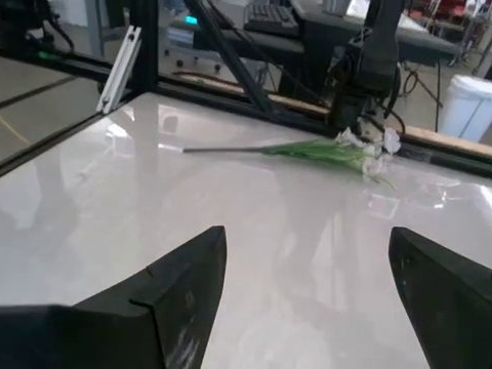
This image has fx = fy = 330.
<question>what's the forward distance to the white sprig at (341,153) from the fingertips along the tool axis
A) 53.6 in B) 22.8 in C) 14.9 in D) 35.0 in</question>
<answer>C</answer>
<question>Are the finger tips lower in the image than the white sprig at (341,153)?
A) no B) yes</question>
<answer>B</answer>
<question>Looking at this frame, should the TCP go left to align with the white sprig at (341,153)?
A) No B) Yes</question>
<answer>A</answer>
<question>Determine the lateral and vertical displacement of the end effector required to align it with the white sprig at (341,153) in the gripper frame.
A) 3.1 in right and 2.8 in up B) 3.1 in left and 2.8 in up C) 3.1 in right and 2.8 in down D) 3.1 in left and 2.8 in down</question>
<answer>C</answer>
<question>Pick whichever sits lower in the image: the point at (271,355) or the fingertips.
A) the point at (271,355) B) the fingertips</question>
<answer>A</answer>
